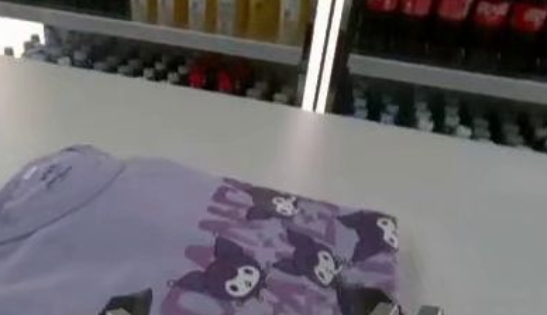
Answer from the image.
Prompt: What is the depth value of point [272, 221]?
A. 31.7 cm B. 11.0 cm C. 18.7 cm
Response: A

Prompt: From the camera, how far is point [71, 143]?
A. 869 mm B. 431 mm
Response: B

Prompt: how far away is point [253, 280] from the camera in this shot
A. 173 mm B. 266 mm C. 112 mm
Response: B

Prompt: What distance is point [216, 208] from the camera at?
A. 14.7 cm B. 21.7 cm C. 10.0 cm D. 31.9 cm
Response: D

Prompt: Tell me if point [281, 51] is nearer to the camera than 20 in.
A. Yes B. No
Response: B

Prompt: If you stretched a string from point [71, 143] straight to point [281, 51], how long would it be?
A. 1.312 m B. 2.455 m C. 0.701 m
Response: C

